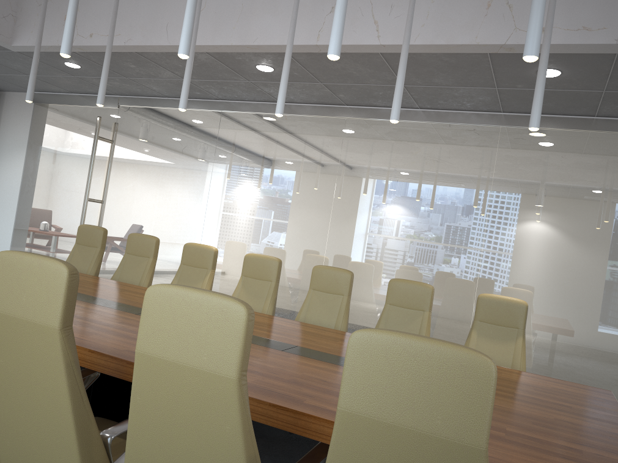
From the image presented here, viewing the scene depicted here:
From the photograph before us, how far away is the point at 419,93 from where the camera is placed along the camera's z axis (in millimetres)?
6270

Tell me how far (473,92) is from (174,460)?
5140 mm

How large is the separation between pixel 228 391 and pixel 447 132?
5663 millimetres

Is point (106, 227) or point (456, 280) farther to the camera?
point (106, 227)

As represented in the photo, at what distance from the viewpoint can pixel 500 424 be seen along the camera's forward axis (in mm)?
2609

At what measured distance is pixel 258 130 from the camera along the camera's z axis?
786cm

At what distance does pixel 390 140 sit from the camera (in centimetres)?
707

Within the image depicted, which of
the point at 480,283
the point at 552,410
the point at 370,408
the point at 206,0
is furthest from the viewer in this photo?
the point at 480,283

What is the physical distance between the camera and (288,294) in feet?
24.5

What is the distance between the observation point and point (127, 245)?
6.40m

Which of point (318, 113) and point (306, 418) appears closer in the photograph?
point (306, 418)

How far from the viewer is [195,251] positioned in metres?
6.01

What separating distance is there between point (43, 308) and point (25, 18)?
609 centimetres

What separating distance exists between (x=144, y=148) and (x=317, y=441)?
5.85m

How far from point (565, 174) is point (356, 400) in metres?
5.52

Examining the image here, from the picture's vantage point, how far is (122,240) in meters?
8.69

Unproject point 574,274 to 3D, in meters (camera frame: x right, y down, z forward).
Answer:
(3.00, 0.49, 6.11)

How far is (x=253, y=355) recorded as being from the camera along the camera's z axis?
327 centimetres

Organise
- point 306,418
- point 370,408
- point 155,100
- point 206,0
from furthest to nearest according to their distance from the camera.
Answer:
1. point 155,100
2. point 206,0
3. point 306,418
4. point 370,408

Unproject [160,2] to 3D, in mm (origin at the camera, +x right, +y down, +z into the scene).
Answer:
(-1637, -2530, 5971)

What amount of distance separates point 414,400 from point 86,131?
29.3 ft

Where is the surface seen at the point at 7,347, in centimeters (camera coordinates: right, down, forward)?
(-125, 48, 225)

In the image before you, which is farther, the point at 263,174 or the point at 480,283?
the point at 263,174
